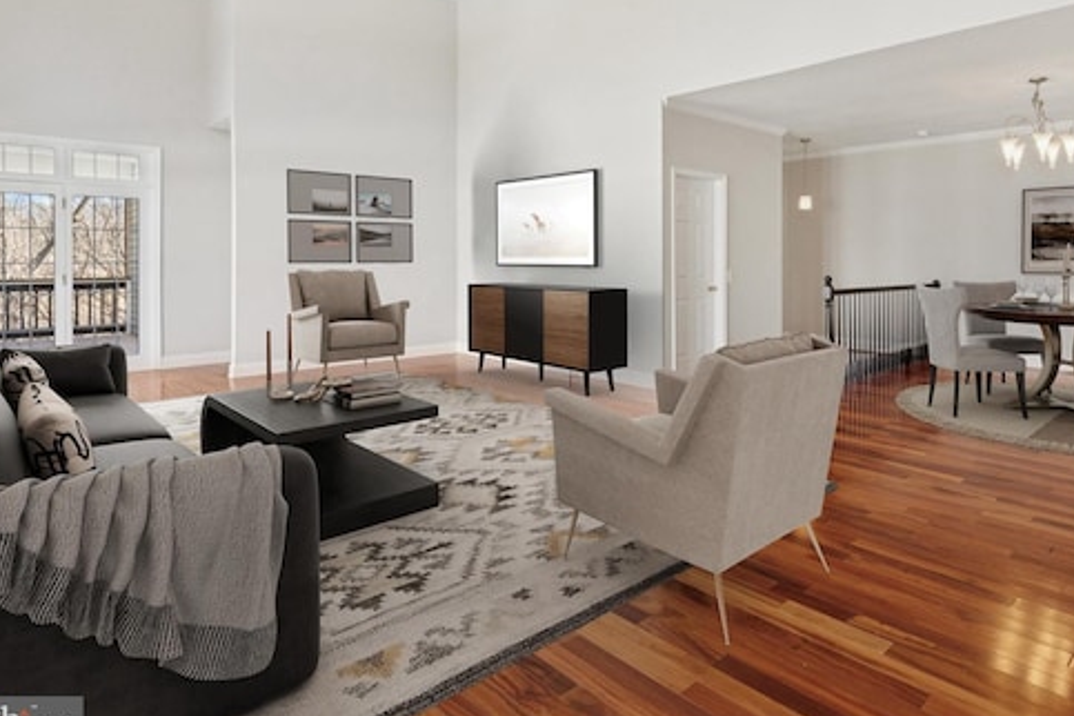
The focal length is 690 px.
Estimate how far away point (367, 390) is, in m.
3.35
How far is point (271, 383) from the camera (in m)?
3.53
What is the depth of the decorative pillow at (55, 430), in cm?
205.9
